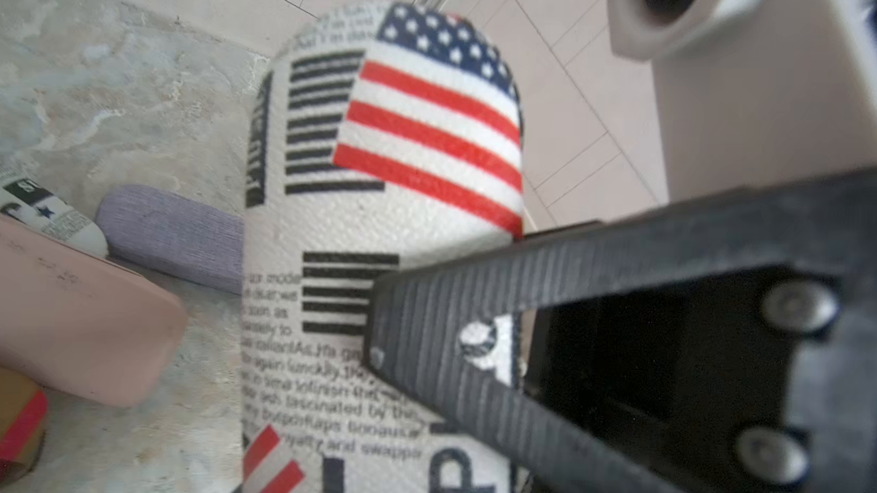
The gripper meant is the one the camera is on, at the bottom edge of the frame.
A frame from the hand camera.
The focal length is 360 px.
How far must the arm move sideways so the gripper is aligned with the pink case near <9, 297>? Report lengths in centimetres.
21 centimetres to the left.
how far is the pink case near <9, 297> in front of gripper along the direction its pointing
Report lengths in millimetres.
Roughly 110 millimetres ahead of the tips.
